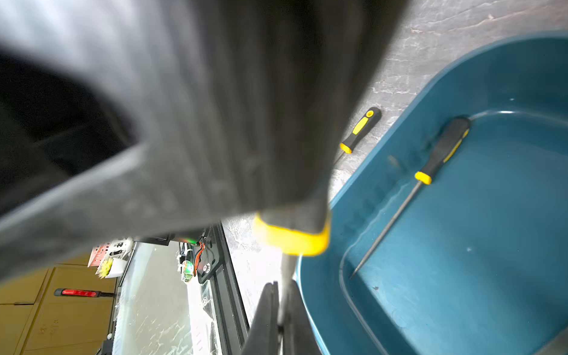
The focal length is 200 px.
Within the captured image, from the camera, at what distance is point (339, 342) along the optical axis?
15.9cm

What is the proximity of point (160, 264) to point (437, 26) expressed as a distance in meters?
0.697

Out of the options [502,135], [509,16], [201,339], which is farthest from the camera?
[201,339]

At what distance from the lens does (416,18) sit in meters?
0.270

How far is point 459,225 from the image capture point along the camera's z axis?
0.564ft

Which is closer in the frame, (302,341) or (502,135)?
(302,341)

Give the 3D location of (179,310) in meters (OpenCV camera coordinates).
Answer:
(-0.209, 0.245, 0.397)

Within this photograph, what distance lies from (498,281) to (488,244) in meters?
0.024

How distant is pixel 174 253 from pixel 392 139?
528mm

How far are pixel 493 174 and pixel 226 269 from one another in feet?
1.174

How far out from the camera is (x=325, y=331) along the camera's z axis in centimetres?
15.8

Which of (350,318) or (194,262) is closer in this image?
(350,318)

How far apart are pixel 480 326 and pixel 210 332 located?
0.332 metres

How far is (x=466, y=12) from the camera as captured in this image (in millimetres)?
229

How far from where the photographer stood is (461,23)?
0.751 ft

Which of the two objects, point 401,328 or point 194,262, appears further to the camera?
point 194,262

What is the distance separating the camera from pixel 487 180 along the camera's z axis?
6.64 inches

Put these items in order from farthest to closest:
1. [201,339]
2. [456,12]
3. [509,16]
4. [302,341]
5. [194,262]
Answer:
[194,262], [201,339], [456,12], [509,16], [302,341]

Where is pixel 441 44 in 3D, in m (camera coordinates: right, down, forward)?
(0.181, -0.143, 0.236)

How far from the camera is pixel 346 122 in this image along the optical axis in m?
0.033

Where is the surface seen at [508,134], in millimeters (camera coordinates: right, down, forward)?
(182, -33, 169)

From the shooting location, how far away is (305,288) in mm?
177

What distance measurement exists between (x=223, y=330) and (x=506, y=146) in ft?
1.270
